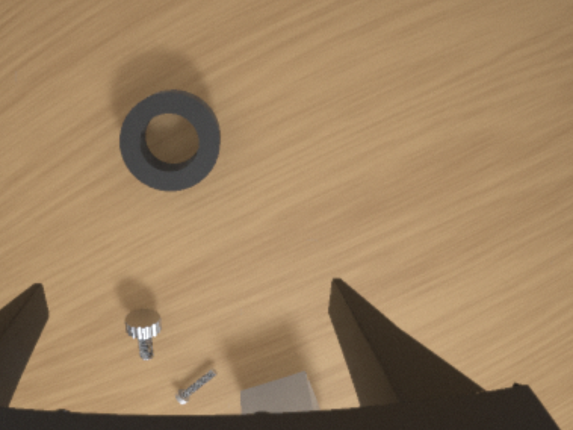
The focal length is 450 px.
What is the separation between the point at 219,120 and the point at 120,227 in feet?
0.297

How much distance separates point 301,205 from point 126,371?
0.177 meters

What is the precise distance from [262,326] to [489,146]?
0.194m

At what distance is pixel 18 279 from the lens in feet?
0.878

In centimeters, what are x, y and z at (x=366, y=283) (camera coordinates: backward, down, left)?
(-29.9, 4.5, -5.4)

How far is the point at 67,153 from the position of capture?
0.244 m

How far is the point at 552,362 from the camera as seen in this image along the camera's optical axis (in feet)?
1.162

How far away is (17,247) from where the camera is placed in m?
0.260

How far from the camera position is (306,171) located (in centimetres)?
26.7

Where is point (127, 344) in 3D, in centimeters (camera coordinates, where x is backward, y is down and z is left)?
(-29.5, 9.1, 11.1)

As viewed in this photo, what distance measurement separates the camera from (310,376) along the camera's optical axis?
32.2 cm

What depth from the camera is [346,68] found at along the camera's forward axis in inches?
9.77

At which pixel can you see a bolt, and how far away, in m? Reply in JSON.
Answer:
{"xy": [144, 329], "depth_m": 0.265}

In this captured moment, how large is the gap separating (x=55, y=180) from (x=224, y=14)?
141mm

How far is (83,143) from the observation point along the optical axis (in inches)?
9.58
